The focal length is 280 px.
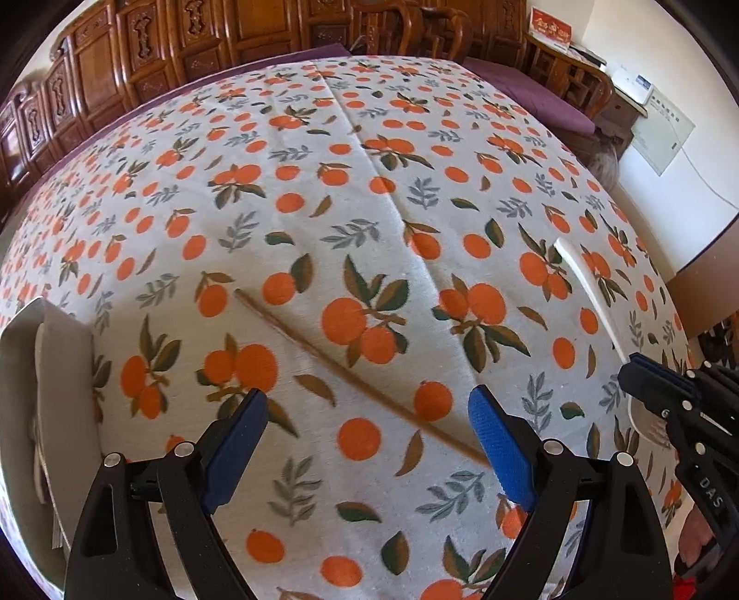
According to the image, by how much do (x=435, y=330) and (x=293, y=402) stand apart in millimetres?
85

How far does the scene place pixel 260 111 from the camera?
0.253m

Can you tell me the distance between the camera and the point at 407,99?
0.276m

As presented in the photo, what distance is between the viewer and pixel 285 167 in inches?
8.08

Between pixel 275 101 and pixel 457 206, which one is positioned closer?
pixel 457 206

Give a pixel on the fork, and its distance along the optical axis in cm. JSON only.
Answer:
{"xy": [586, 286], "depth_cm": 12.4}

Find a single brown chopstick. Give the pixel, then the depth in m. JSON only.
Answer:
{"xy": [323, 359], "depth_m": 0.144}

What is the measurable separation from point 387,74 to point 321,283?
389 millimetres

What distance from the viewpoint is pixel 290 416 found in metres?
0.131

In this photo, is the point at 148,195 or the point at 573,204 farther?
the point at 573,204

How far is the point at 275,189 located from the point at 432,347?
16.1 centimetres

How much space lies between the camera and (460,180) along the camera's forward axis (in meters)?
0.210

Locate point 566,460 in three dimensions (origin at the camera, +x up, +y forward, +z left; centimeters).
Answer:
(-4.4, 6.1, -5.9)

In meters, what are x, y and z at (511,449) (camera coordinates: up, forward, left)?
(-0.043, 0.075, -0.045)

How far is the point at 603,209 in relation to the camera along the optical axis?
0.735ft

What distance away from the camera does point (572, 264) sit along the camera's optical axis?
0.419 ft

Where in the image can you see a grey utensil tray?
(59, 369)

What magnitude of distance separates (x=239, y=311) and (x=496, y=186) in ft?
0.735

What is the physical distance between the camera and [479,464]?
4.90 inches

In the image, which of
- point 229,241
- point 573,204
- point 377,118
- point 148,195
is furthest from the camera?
point 377,118
